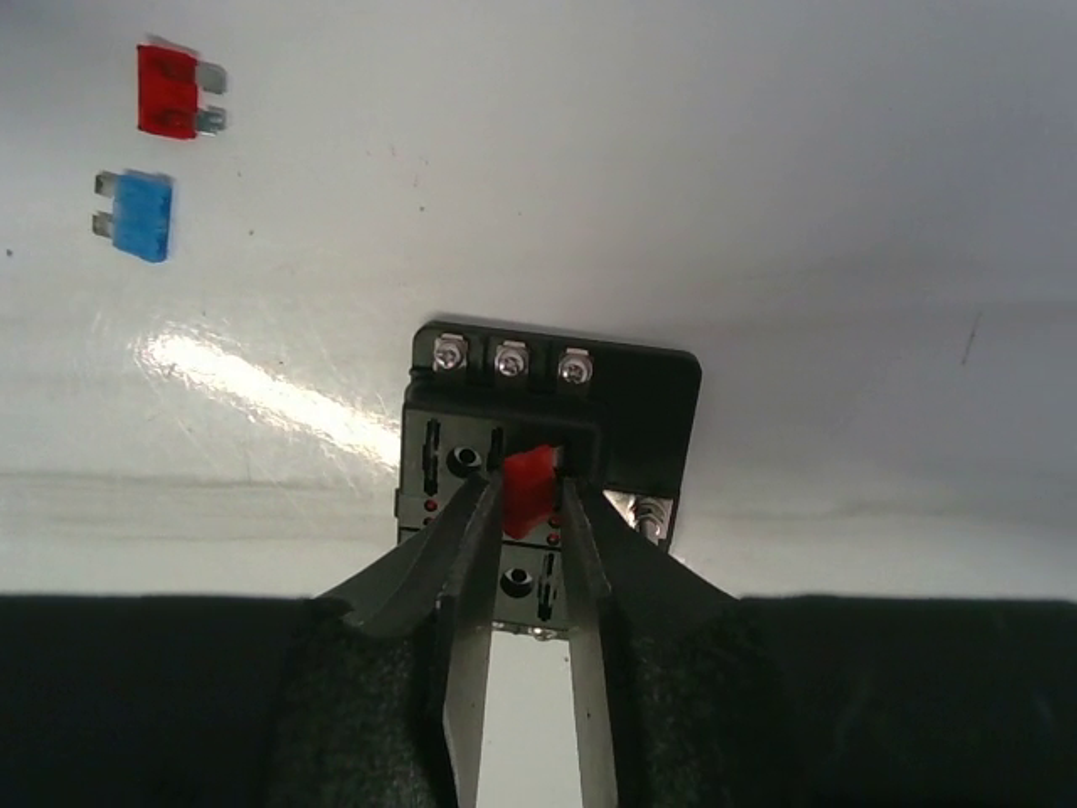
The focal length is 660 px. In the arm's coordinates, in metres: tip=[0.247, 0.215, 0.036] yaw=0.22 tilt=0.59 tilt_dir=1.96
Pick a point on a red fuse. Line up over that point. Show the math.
Red fuse: at (174, 74)
Where the gripper would land: (518, 488)
Offset right in the image: about -0.081 m
Offset up in the image: about 0.090 m
Image right, in the arm's axes = (cos(yaw), sin(yaw)) = (cos(0.22), sin(0.22)) = (0.976, 0.218)
Image up, in the arm's axes = (-sin(yaw), cos(yaw)) = (-0.218, 0.976)
Move = offset right * image right + offset up * image up = -0.081 * (0.976, 0.218) + 0.090 * (-0.218, 0.976) = (-0.099, 0.070) m
New position = tip + move = (0.247, 0.215) + (-0.099, 0.070) = (0.148, 0.285) m
Length of the move = sqrt((-0.099)^2 + 0.070^2) = 0.121 m
Already lined up (within 0.02 m)? 0.121 >= 0.02, so no
